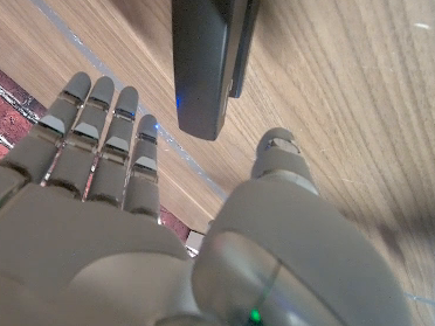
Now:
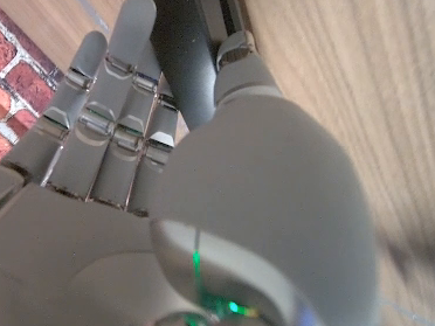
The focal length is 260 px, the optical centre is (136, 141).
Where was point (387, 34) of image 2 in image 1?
[363, 5]
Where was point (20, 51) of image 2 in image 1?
out of view
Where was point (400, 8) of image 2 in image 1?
out of view
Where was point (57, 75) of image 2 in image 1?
[32, 104]
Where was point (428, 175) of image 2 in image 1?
[415, 144]
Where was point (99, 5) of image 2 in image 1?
[72, 19]
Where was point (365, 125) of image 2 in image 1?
[350, 103]
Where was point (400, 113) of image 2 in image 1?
[383, 84]
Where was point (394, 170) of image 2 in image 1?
[382, 144]
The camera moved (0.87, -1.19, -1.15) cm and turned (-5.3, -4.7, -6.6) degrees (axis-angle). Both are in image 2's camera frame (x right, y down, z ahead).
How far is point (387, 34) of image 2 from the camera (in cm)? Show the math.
In image 1: (363, 5)
Lens distortion: small, but non-square pixels can throw off triangulation
Estimated depth ~ 12.2 cm
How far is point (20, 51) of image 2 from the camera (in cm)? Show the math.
In image 1: out of view, so can't triangulate
Estimated depth ~ 47.7 cm
